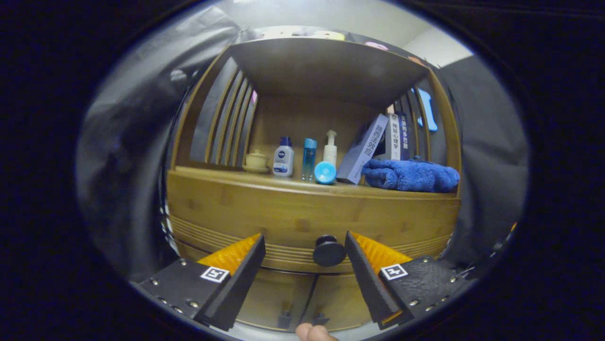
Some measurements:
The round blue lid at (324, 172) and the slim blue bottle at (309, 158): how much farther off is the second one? 10.8 inches
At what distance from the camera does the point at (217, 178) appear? 7.9 inches
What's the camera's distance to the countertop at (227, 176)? 8.1 inches
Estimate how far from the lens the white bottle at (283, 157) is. 18.5 inches
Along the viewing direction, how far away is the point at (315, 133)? 22.1 inches
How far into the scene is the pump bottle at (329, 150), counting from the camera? 19.8 inches
